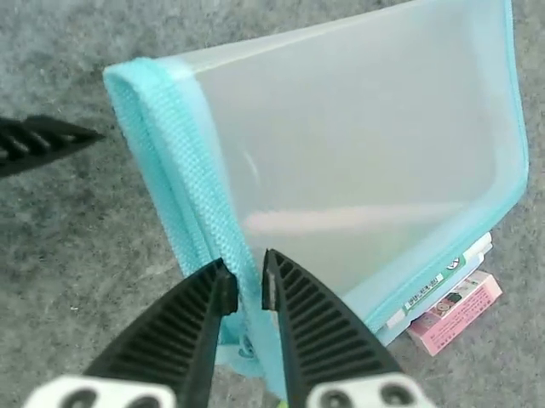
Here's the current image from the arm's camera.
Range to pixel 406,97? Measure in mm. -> 206 mm
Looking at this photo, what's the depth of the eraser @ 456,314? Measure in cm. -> 23 cm
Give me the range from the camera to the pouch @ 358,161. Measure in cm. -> 20 cm
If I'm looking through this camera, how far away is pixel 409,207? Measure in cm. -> 21 cm
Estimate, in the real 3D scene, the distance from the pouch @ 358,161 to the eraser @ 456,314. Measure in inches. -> 4 in
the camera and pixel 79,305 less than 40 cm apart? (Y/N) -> Y
